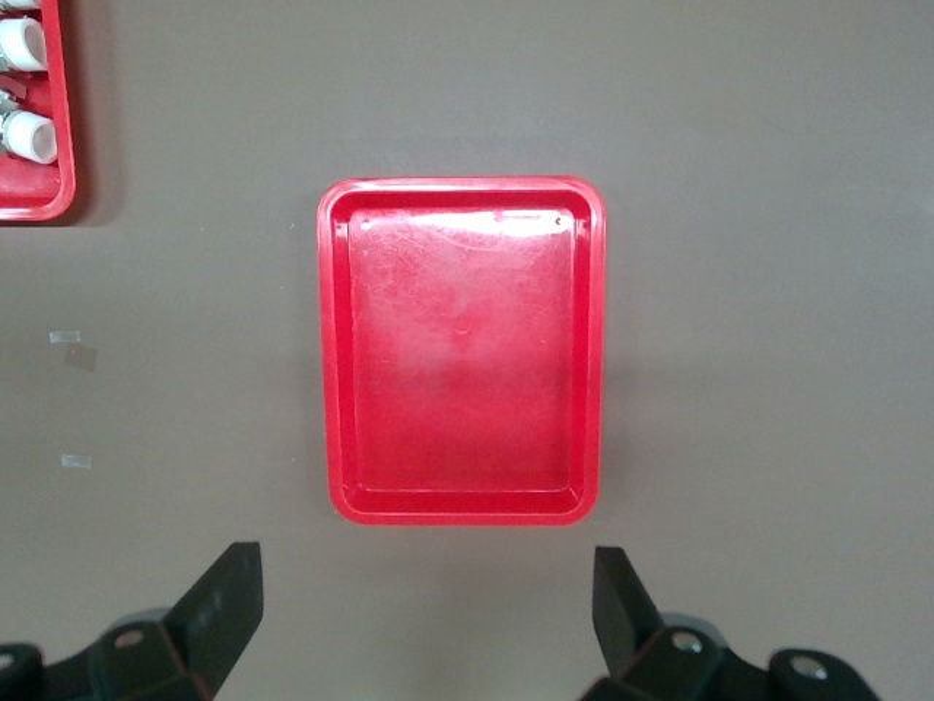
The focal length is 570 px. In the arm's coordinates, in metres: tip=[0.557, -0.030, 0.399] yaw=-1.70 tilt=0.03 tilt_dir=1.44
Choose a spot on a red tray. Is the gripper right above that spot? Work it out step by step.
Red tray: pixel (460, 351)
Going straight down, the gripper lands at: (468, 366)
Gap right in the image ~ -0.008 m
Gap up in the image ~ 0.015 m
Image right, in the arm's axes = (cos(yaw), sin(yaw)) = (cos(-1.70), sin(-1.70)) = (-0.129, -0.992)
Image up, in the arm's axes = (-sin(yaw), cos(yaw)) = (0.992, -0.129)
Move = gap right * image right + gap up * image up = -0.008 * (-0.129, -0.992) + 0.015 * (0.992, -0.129) = (0.016, 0.006) m
Goal = tip + move = (0.557, -0.030) + (0.016, 0.006) = (0.573, -0.024) m
Length of the move = sqrt(0.016**2 + 0.006**2) = 0.017 m
Lined up (within 0.02 m)? 0.017 < 0.02, so yes
